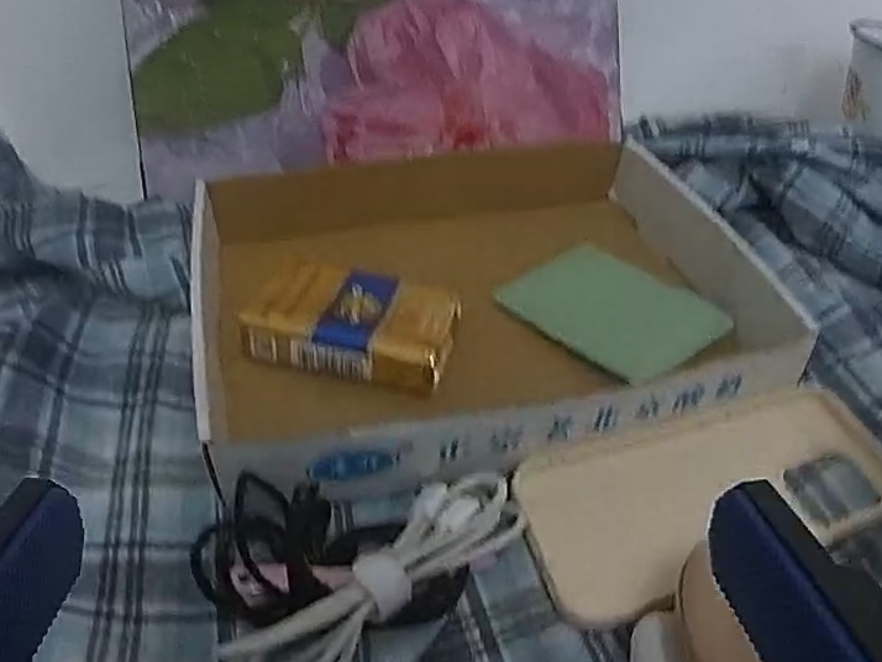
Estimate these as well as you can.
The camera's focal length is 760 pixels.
1. Going by the image alone, is the gold-and-blue pack on the right or the left of the beige phone case near (614,510)?
[A] right
[B] left
B
2. Ignoring horizontal offset, is the beige phone case near (614,510) down or up from the gold-and-blue pack in the frame?
[A] up
[B] down
B
